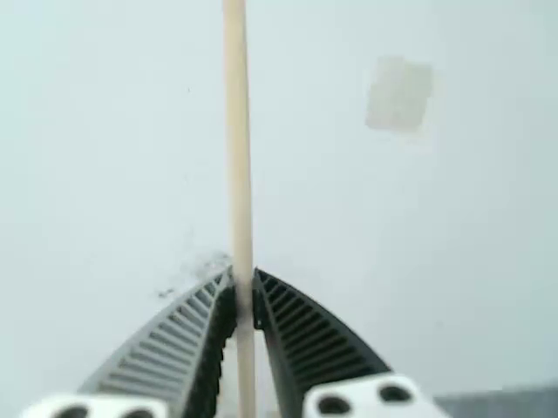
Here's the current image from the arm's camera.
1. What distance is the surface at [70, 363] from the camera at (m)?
0.420 m
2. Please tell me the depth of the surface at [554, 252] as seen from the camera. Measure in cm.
47.7 cm
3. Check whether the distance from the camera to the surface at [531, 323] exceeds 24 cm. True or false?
true
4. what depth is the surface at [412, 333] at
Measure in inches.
19.2 in
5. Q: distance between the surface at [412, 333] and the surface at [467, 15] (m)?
0.354 m
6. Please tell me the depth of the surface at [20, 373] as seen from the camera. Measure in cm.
41.6 cm
